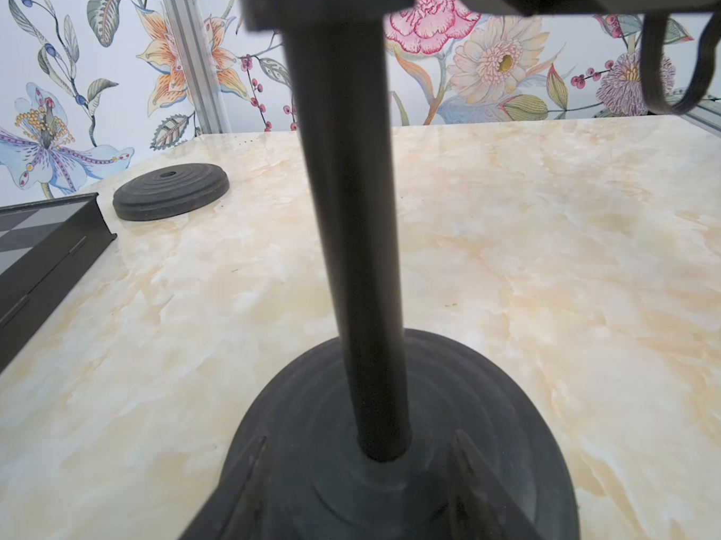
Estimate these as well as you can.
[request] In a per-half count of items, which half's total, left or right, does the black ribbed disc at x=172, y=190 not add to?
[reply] right
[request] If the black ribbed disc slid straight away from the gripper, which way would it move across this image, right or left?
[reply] left
